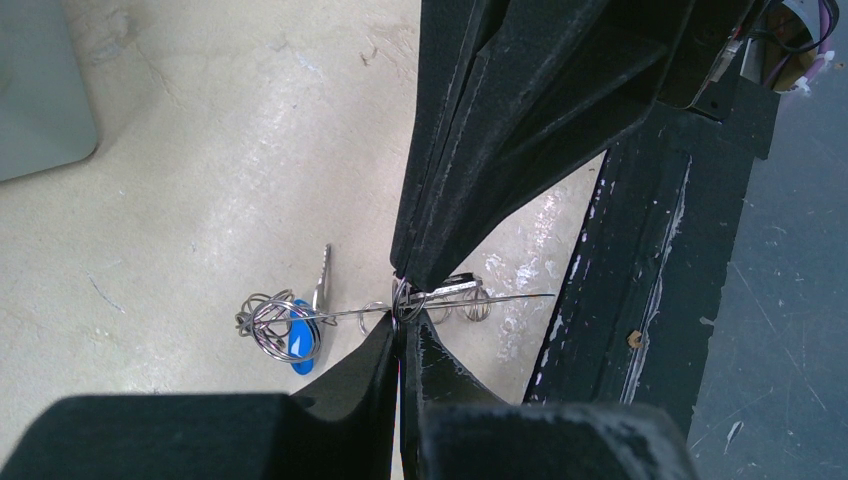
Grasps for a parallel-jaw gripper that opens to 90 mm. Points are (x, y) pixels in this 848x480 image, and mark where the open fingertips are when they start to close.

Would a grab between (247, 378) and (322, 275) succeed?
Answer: Yes

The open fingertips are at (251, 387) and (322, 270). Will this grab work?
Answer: Yes

